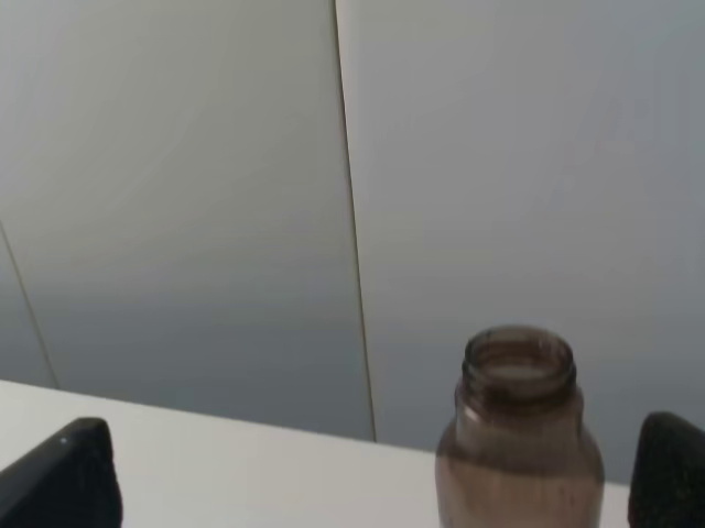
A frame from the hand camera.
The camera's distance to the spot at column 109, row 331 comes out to 0.692 m.
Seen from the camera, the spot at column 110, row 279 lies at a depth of 0.651 m.
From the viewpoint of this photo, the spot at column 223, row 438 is 0.519 m away.
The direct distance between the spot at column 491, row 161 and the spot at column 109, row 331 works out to 0.440 m.
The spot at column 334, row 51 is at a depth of 0.454 m.
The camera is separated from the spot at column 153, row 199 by 0.579 m.
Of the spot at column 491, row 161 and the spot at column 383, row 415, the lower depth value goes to the spot at column 491, row 161.
